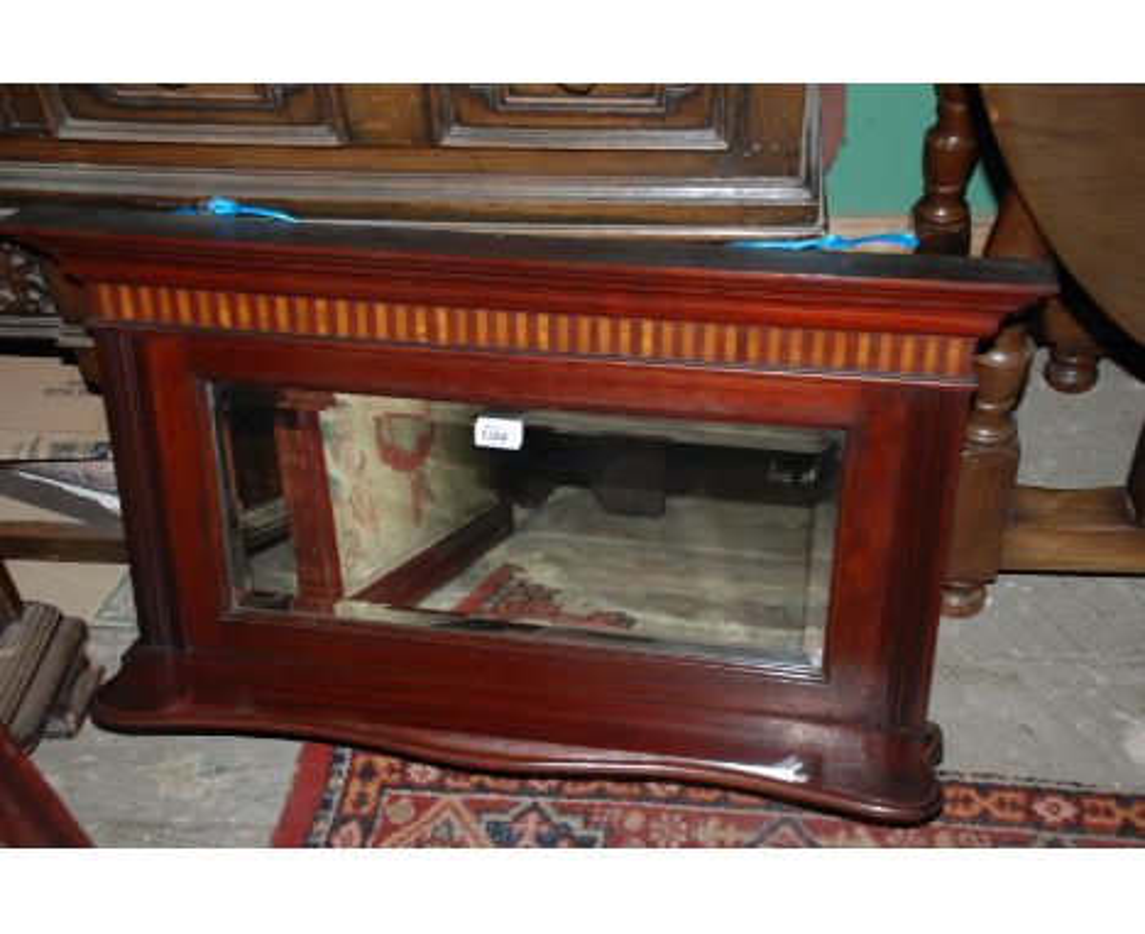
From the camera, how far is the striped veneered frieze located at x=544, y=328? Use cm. 208 cm.
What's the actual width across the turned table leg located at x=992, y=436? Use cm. 6 cm.
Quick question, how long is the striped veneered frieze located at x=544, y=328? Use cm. 93 cm.
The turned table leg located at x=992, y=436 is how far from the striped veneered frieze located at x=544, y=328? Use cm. 68 cm.
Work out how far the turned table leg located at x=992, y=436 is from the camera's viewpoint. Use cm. 245 cm.
